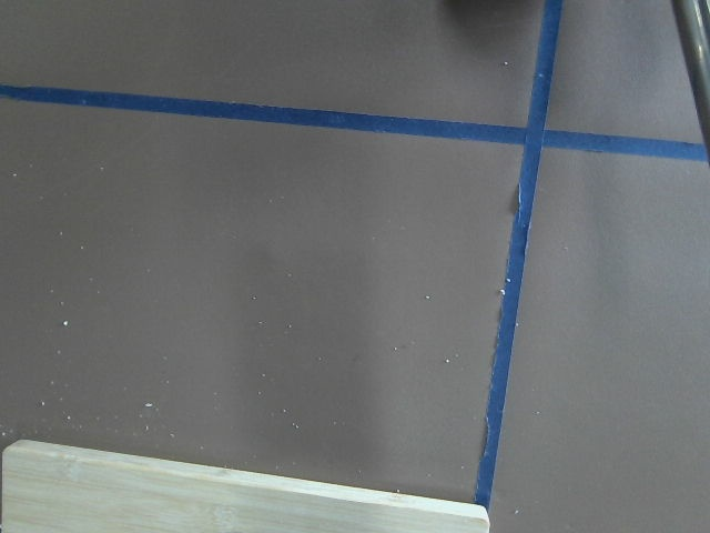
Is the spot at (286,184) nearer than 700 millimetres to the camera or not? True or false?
True.
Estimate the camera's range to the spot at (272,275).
336 millimetres.
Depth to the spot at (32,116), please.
342 millimetres.
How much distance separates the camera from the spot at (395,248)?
325 millimetres.
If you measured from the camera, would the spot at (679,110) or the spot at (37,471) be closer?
The spot at (679,110).
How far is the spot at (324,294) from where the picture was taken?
334 millimetres.
